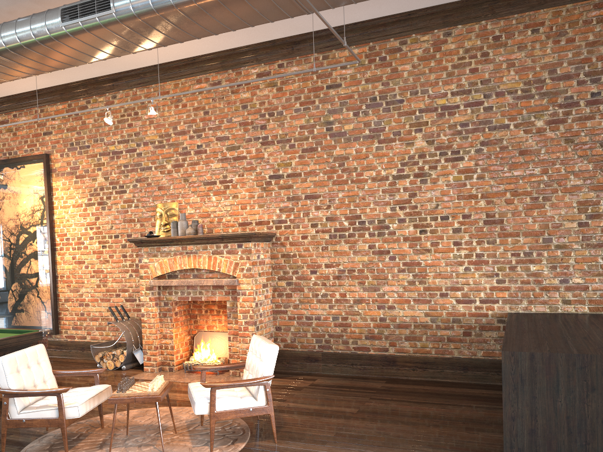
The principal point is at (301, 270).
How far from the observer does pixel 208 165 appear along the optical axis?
747 centimetres

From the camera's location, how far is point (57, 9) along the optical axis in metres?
4.70

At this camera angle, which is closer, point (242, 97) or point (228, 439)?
point (228, 439)

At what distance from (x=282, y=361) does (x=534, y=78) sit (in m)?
4.63

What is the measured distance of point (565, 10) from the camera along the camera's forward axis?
5653mm

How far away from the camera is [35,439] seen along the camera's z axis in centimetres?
479

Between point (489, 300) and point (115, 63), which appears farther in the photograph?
point (115, 63)

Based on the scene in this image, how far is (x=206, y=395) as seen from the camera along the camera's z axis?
443 cm

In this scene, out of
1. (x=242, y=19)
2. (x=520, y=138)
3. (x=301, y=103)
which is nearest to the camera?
(x=242, y=19)

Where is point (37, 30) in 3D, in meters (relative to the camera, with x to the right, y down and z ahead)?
(-2.42, -2.21, 4.80)

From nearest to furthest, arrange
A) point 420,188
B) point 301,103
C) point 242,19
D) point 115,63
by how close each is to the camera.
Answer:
point 242,19, point 420,188, point 301,103, point 115,63

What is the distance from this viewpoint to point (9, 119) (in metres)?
8.96

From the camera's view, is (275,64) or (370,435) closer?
(370,435)

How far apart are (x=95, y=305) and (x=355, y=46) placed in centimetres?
556

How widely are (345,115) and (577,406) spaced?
440 centimetres

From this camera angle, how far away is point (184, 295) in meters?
7.21

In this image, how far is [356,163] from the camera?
6634 millimetres

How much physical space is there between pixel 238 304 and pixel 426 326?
240cm

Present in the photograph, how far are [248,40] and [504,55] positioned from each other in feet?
10.4

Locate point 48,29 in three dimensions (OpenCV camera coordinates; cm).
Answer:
(-231, -220, 476)

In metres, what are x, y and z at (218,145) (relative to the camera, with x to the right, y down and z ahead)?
(-1.18, -1.77, 7.40)

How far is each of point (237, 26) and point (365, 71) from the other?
2.31 m

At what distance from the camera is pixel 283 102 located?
698cm
